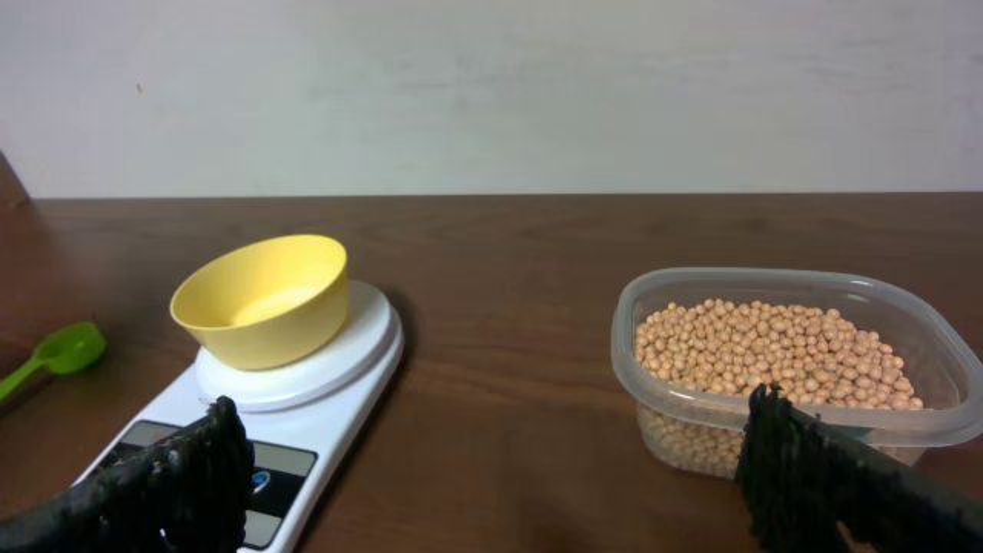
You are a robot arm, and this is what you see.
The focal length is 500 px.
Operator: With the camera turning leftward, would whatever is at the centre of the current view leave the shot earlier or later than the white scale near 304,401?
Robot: Earlier
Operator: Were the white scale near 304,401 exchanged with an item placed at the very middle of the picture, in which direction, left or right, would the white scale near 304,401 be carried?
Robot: Right
